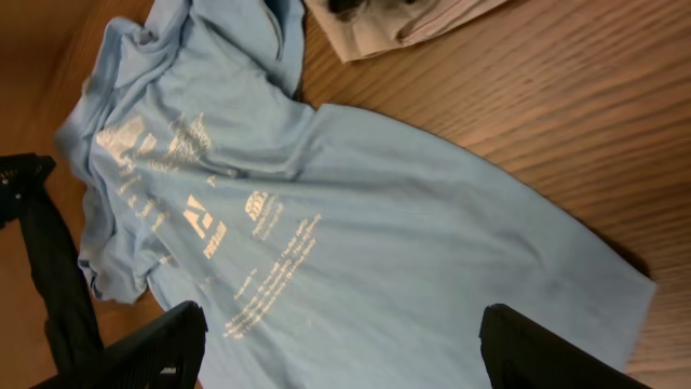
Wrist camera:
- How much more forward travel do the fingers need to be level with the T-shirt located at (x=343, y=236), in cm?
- Estimated 18.8 centimetres.
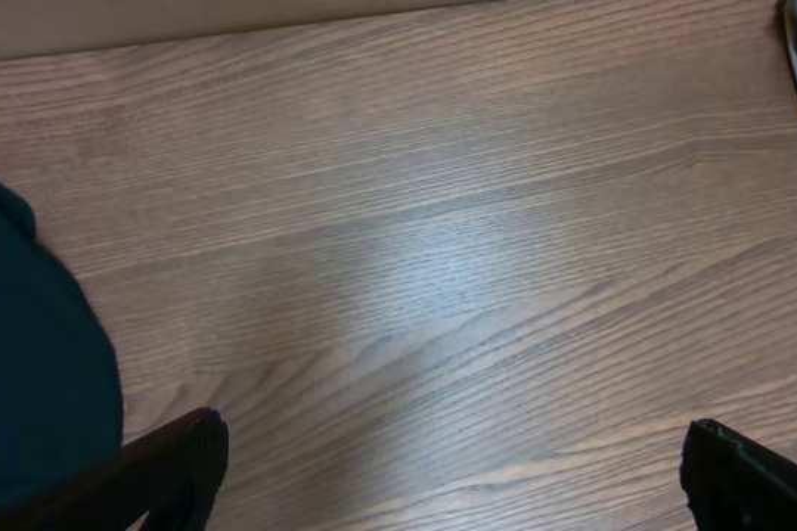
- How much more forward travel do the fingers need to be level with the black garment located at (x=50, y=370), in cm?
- Estimated 18.0 centimetres.
